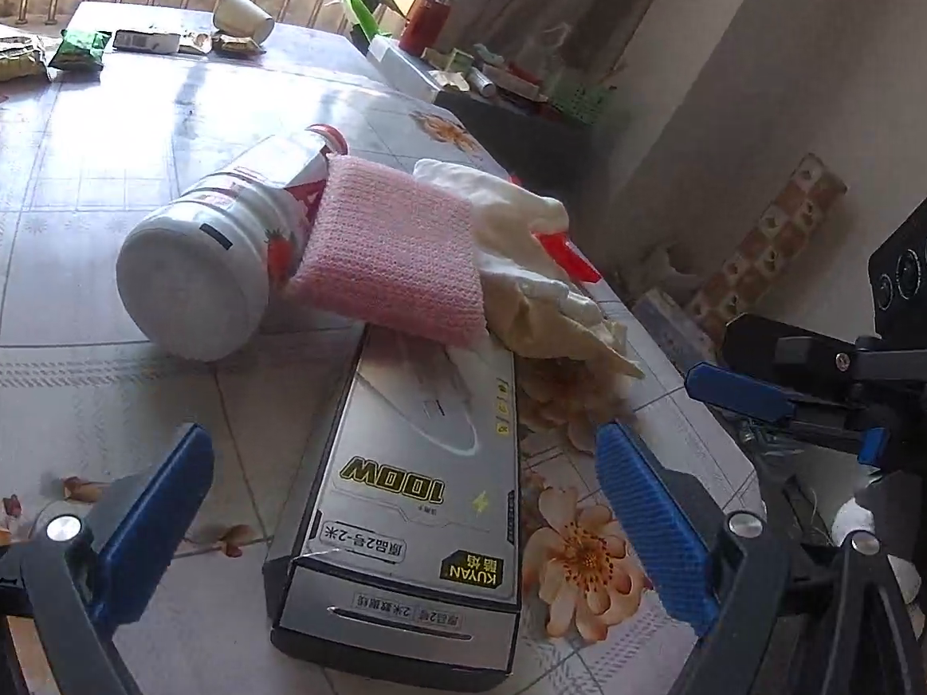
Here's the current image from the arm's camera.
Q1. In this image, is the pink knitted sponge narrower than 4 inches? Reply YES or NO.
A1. YES

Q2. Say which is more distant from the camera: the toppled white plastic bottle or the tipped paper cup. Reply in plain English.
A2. Looks like the tipped paper cup.

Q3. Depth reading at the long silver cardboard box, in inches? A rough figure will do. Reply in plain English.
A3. About 6 inches.

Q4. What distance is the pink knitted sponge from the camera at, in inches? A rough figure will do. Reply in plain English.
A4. Around 8 inches.

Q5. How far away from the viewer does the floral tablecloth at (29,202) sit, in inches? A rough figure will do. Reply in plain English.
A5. 9 inches.

